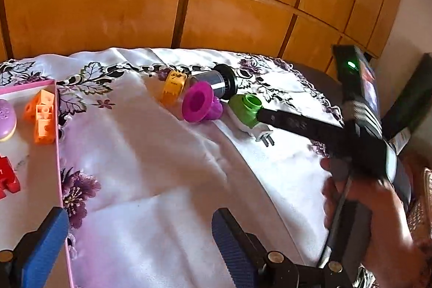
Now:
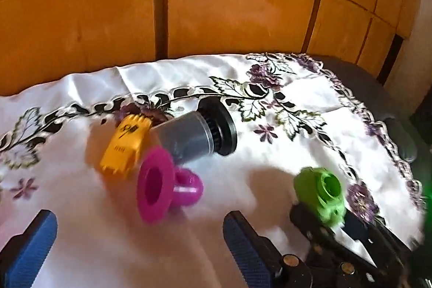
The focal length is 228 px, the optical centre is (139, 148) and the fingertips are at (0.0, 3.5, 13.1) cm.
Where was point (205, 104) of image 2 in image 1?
[219, 69]
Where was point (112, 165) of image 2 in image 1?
[170, 91]
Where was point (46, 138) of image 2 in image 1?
[112, 79]
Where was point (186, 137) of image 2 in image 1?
[211, 82]
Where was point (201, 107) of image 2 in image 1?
[217, 70]
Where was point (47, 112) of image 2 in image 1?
[108, 65]
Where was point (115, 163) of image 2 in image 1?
[172, 90]
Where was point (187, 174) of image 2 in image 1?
[214, 98]
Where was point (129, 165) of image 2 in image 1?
[178, 94]
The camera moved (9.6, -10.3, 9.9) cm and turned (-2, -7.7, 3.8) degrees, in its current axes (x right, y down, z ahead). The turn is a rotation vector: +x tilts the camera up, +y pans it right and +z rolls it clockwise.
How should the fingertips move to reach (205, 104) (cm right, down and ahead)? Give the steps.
Match in image 1: (219, 69)
Lens distortion: too large to triangulate
Depth by eye ≈ 19.2 cm
Right of the camera ≈ 5.8 cm
Down from the camera ≈ -3.8 cm
From the fingertips = (right, down, depth) - fingertips = (5.8, -3.8, 19.2) - (0.0, 3.5, 13.1) = (5.8, -7.3, 6.1) cm
Between the fingers? no
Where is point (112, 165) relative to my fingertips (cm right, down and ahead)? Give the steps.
Match in image 1: (170, 91)
Lens distortion: small
Corrected for the turn = (170, 91) rotated by (2, 7.7, -3.8) degrees = (198, 78)
Parallax in y = 78 - 165 = -87 px
Pixels from centre = 78 - 148 = -70 px
Depth = (focal length · move down - pixels from centre · move ahead) / parallax = (228 · (-10.3) - (-70) · 9.9) / (-87) = (-2348.4 - (-693)) / (-87) = -1655.4 / (-87) = 19.0 cm
Right of the camera = (x - centre x) · depth / focal length = (112 - 139) · 19.0 / 228 = -2.2 cm
Down from the camera = (y - centre y) · depth / focal length = (165 - 148) · 19.0 / 228 = 1.4 cm
From the fingertips = (right, down, depth) - fingertips = (-2.2, 1.4, 19.0) - (0.0, 3.5, 13.1) = (-2.2, -2.1, 5.9) cm
Between the fingers? no
